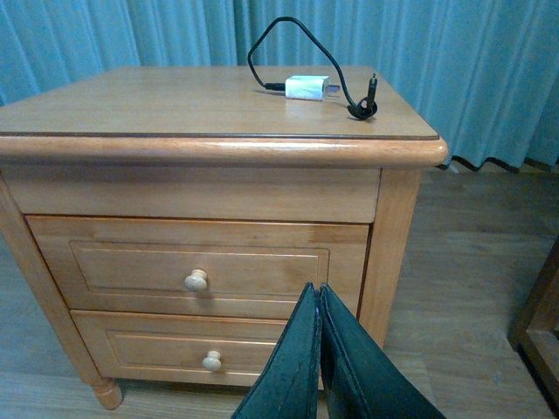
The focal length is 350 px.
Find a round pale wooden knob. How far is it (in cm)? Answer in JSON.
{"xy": [195, 283], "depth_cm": 37.9}
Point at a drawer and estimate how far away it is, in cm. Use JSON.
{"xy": [109, 264], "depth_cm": 39.8}
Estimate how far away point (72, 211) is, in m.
0.362
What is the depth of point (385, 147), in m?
0.293
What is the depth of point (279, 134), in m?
0.301
